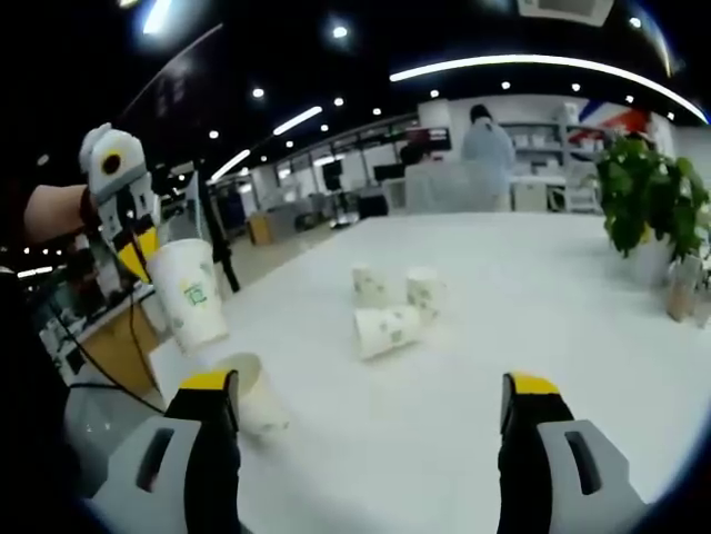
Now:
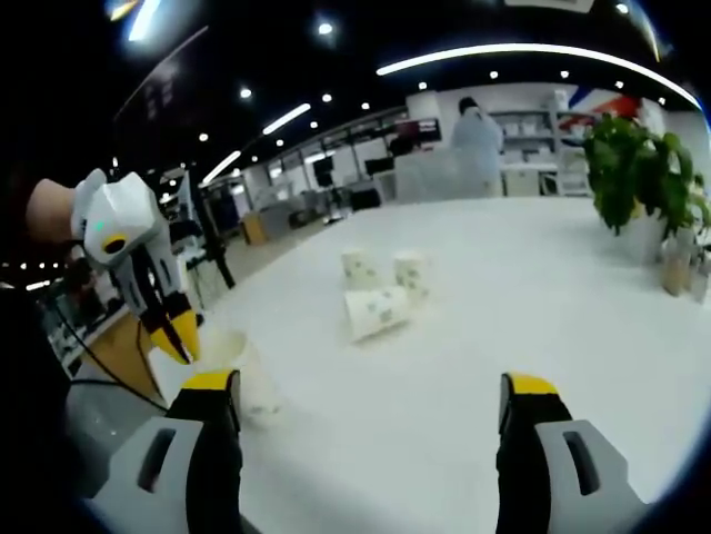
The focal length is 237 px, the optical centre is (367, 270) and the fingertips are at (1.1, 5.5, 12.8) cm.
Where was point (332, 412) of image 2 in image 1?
[341, 430]
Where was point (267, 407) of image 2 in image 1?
[276, 424]
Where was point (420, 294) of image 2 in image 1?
[431, 314]
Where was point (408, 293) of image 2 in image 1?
[419, 313]
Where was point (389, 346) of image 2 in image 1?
[398, 365]
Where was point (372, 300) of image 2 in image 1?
[383, 320]
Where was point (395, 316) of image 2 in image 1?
[405, 336]
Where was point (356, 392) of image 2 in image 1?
[364, 411]
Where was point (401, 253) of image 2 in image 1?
[413, 271]
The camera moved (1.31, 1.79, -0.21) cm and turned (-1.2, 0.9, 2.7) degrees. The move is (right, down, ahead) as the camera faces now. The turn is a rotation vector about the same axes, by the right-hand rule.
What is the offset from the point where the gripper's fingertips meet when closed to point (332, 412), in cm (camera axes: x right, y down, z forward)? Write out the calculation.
In image 1: (341, 430)
Lens distortion: too large to triangulate
Estimated depth: about 21.9 cm
Right of the camera: about -3.7 cm
Down from the camera: about 15.2 cm
Offset = (right, down, depth) - fingertips = (-3.7, 15.2, 21.9) - (1.1, 5.5, 12.8) = (-4.8, 9.7, 9.1) cm
Would the fingertips close on that exact spot? no
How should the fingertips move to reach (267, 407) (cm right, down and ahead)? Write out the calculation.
In image 1: (276, 424)
Lens distortion: too large to triangulate
Estimated depth: about 19.7 cm
Right of the camera: about -10.3 cm
Down from the camera: about 14.1 cm
Offset = (right, down, depth) - fingertips = (-10.3, 14.1, 19.7) - (1.1, 5.5, 12.8) = (-11.4, 8.6, 6.9) cm
Would the fingertips close on that exact spot? no
